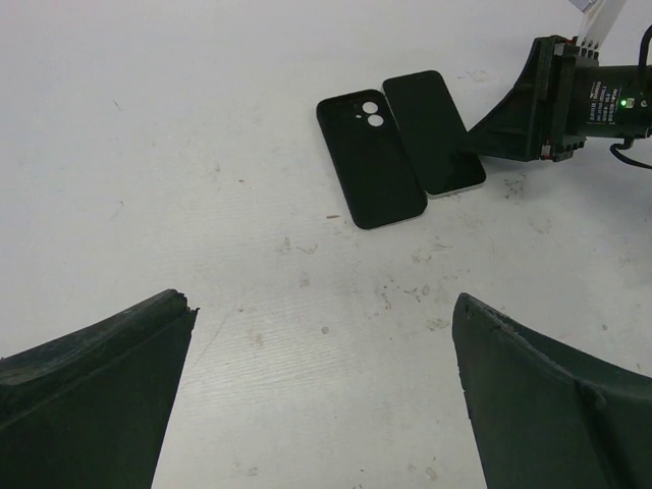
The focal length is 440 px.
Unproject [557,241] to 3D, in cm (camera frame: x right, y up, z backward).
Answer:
(22.9, 0.2, -43.0)

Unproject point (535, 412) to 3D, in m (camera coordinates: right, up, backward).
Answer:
(0.041, -0.033, -0.084)

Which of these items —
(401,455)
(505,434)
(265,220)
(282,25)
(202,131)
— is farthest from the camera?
(282,25)

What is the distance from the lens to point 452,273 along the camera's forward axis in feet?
1.355

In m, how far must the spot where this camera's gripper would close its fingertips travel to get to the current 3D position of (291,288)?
0.255

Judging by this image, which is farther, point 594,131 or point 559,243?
point 559,243

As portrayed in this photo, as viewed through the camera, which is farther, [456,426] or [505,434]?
[456,426]

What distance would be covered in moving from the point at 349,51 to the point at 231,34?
0.137 meters

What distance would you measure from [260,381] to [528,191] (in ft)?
1.060

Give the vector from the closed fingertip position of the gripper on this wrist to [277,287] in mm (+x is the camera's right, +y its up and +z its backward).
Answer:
(-41, -21, -252)

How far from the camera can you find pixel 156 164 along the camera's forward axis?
1.448 feet

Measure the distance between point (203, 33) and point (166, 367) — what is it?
0.476 metres

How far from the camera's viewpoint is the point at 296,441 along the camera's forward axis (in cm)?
35.6

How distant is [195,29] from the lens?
0.506 m

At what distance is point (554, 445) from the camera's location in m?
0.077

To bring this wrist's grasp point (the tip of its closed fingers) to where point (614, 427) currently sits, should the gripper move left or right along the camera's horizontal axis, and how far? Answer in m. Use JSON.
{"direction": "right", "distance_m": 0.043}

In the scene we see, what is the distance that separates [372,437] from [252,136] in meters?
0.310

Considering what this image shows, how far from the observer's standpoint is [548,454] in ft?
0.260

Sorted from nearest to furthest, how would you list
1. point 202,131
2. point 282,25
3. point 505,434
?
point 505,434, point 202,131, point 282,25

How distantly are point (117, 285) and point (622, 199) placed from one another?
0.506 metres

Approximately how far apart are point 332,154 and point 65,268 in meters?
0.272

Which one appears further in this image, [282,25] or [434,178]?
[282,25]

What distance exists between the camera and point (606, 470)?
62 mm

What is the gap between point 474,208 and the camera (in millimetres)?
439

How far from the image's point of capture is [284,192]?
436 mm

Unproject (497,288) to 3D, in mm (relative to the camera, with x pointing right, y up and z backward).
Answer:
(161, -42, -410)

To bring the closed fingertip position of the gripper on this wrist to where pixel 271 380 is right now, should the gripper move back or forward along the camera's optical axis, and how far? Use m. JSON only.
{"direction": "forward", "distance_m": 0.223}
